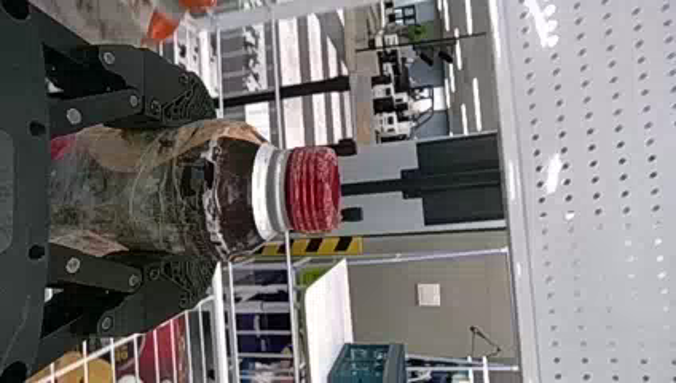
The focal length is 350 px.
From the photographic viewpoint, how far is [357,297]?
2.13m

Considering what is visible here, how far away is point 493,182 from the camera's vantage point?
1.20m

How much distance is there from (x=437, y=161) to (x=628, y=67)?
3.344 feet

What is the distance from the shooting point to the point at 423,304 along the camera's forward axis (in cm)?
200.5

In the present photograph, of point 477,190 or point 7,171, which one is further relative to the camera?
point 477,190

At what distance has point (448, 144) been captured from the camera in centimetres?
137.2

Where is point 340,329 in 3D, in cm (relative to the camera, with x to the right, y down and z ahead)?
(0.9, 58.0, 143.4)

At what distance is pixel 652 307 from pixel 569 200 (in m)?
0.12

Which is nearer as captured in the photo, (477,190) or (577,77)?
(577,77)

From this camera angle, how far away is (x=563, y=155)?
0.34 m

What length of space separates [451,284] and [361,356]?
808 millimetres

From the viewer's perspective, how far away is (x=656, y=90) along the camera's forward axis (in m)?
0.33

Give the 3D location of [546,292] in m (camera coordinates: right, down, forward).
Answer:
(0.210, 0.104, 0.345)

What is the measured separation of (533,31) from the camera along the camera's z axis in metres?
0.35

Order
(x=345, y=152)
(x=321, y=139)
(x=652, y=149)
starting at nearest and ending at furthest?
1. (x=652, y=149)
2. (x=345, y=152)
3. (x=321, y=139)

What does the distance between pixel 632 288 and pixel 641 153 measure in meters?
0.13

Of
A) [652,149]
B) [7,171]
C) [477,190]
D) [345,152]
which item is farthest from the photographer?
[345,152]

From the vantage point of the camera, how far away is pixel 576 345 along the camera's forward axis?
0.34m

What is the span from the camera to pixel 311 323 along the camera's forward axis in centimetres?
110.7

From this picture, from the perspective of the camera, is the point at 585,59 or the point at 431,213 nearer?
the point at 585,59

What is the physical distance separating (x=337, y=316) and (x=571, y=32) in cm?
128.5

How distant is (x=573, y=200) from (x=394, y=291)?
5.979 ft

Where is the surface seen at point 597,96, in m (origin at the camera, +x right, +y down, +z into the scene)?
(0.256, -0.093, 0.339)
